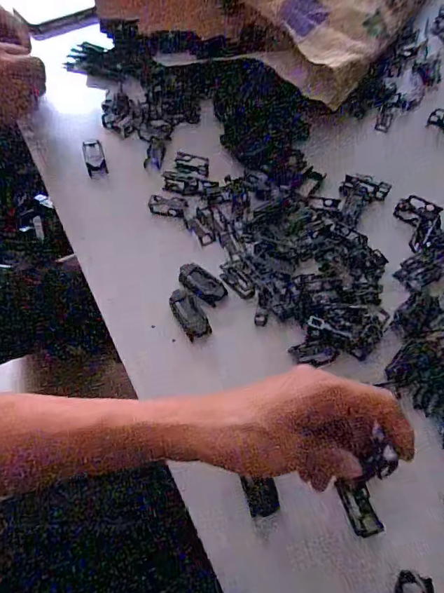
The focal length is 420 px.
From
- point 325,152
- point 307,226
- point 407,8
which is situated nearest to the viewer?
point 307,226

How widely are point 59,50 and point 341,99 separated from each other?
16.14 inches

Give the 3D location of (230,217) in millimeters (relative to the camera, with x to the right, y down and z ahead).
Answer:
(9, -84, 452)

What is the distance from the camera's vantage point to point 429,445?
0.334 m

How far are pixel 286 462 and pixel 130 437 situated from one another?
0.305 ft

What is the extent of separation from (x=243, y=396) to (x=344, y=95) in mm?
430

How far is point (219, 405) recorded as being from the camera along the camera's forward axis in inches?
9.91

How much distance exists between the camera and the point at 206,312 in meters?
0.389

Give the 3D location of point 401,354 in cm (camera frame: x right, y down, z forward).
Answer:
(15.7, 5.1, 37.0)

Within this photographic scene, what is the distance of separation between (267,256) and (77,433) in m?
0.246

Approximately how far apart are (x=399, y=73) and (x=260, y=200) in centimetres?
34.0

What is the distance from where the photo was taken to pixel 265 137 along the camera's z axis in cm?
50.8

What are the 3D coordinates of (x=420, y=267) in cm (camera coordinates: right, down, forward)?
(19.8, -2.9, 42.1)

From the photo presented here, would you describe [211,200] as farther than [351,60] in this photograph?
No

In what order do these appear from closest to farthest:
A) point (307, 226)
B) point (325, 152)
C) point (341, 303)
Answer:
point (341, 303) → point (307, 226) → point (325, 152)

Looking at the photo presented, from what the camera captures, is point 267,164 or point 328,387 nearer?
point 328,387

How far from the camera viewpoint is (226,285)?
0.401 metres

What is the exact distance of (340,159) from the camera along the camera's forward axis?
1.654 feet

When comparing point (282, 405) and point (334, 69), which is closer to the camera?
point (282, 405)

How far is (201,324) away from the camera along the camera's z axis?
1.237 ft

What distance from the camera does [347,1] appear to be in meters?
0.562

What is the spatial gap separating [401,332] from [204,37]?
511mm

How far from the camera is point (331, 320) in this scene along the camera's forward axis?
374mm
